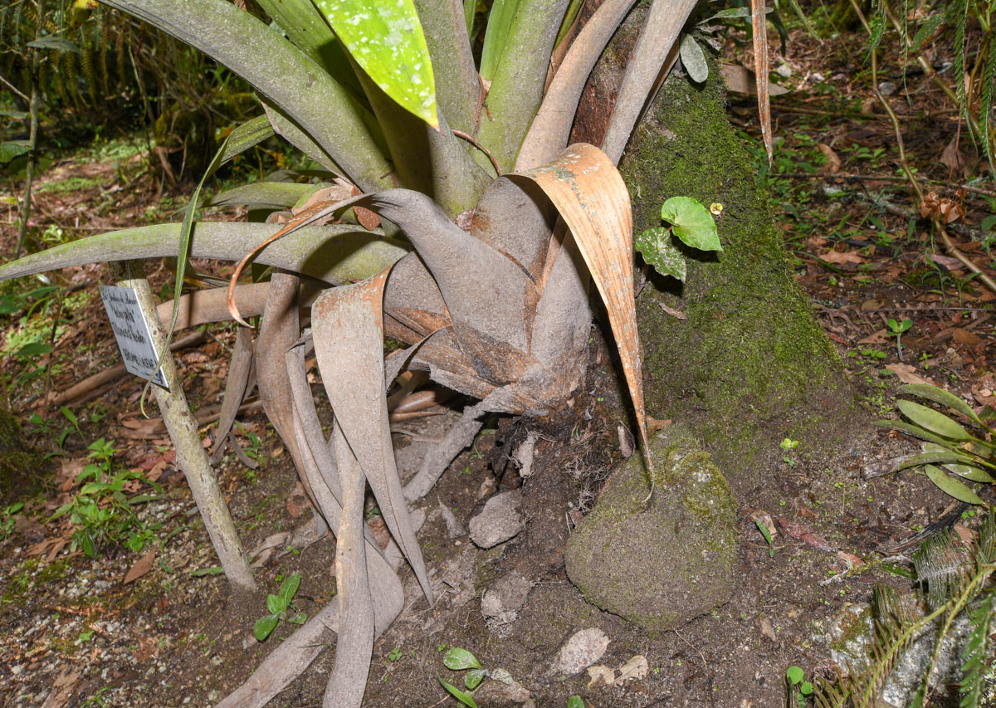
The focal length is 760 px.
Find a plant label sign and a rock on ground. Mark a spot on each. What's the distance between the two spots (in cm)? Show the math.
Plant label sign: pixel (131, 333), depth ≈ 93.6 cm
Rock on ground: pixel (659, 539), depth ≈ 78.5 cm
Offset across the image ≈ 65.2 cm
Depth offset = 93.6 - 78.5 = 15.1 cm
Distance = sqrt(offset across the image^2 + depth offset^2) = sqrt(65.2^2 + 15.1^2) = 66.9 cm
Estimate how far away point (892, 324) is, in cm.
103.4
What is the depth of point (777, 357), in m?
0.871
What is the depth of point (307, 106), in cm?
68.5
